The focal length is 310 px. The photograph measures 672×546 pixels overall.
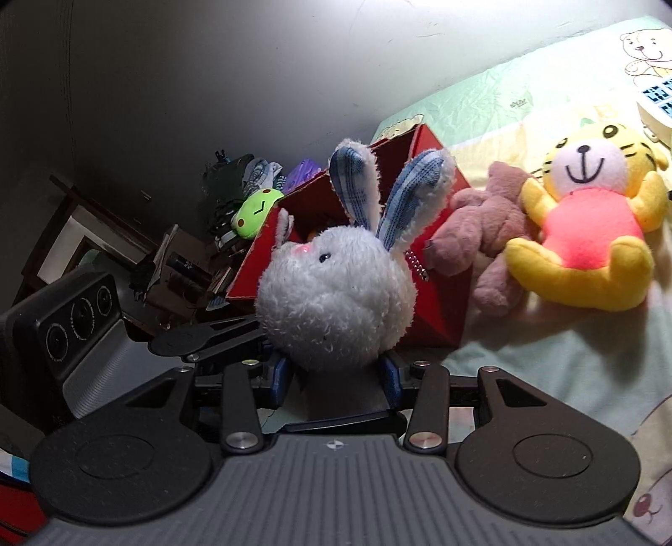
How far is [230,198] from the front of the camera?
82.3cm

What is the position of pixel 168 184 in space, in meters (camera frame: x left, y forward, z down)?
(0.863, 1.392, -0.450)

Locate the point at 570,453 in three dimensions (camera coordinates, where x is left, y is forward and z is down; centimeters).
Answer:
(-4.7, 4.2, 3.7)

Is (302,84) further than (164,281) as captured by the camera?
No

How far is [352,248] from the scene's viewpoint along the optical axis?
0.387 ft

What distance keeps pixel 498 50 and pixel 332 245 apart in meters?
0.650

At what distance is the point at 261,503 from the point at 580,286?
0.226m

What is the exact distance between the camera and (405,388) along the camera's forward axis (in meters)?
0.089

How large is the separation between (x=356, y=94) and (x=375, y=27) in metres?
0.199

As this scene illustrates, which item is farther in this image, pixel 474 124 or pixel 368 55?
pixel 368 55

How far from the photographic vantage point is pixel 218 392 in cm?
8.2

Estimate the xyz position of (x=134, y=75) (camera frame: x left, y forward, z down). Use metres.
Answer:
(0.723, 0.775, -0.704)

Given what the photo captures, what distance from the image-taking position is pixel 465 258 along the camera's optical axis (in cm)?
23.0

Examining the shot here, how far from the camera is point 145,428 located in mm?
52

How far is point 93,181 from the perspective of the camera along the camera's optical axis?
1.666 metres

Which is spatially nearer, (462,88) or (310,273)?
(310,273)

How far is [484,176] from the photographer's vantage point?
0.363 metres

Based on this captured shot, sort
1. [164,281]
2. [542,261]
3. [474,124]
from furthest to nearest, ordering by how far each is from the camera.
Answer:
[164,281]
[474,124]
[542,261]

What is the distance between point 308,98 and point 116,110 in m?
0.931

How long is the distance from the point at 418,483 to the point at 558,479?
2.8cm

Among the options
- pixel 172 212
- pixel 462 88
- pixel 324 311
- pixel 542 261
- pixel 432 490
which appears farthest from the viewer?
pixel 172 212

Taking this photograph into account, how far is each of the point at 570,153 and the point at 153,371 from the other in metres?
0.336

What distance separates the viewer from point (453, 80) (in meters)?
0.566
